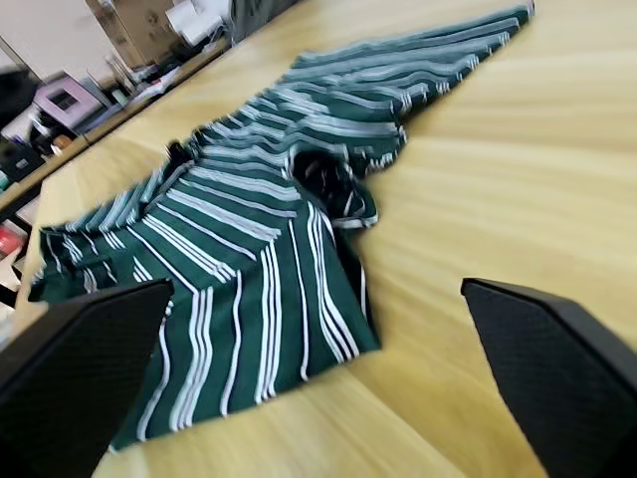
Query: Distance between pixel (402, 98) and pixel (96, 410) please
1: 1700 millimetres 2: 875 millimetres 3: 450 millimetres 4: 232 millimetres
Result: 4: 232 millimetres
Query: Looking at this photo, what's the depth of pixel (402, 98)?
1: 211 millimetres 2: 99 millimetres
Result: 1: 211 millimetres
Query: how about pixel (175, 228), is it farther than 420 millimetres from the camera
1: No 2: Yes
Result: 1: No
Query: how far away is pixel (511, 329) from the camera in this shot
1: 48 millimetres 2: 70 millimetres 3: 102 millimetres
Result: 2: 70 millimetres
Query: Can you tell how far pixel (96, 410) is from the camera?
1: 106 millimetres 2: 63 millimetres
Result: 2: 63 millimetres
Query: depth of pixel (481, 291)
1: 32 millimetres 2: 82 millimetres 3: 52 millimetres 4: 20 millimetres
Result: 2: 82 millimetres
